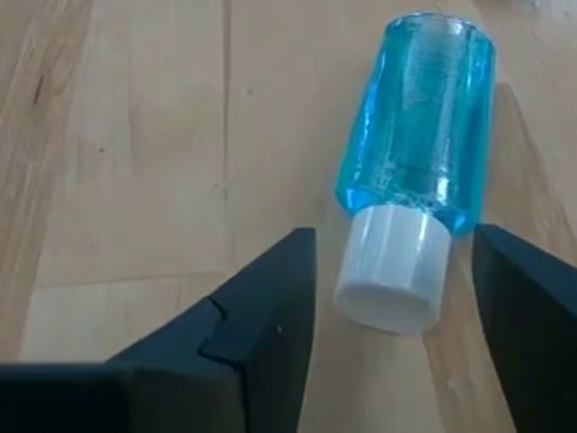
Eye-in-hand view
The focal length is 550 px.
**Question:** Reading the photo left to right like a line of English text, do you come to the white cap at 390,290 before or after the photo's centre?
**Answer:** after

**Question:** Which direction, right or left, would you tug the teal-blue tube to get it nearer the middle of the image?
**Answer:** left

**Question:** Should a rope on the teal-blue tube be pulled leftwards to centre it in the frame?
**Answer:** yes

